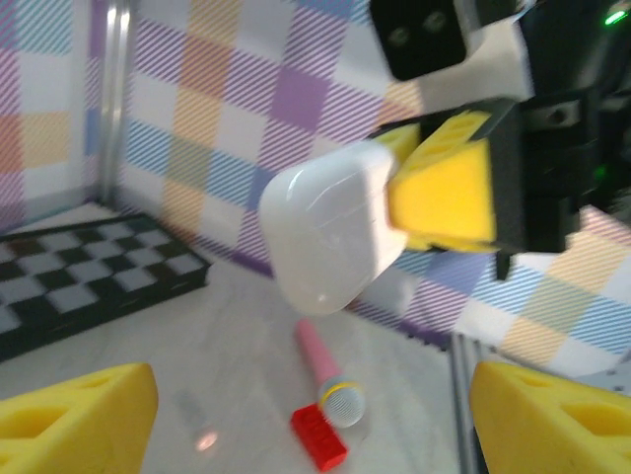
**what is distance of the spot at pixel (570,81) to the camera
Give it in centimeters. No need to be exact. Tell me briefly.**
Around 20 cm.

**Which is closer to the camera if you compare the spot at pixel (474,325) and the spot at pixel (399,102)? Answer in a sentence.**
I'd say the spot at pixel (399,102).

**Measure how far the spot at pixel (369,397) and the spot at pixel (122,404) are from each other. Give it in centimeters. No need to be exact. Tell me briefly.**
Looks like 48 cm.

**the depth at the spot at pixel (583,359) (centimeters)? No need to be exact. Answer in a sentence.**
The camera is 67 cm from the spot at pixel (583,359).

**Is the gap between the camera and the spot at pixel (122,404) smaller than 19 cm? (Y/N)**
Y.

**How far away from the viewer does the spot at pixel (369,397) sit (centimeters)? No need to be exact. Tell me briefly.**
Maybe 51 cm.

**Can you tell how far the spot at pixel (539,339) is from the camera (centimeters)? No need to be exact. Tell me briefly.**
Looks like 68 cm.

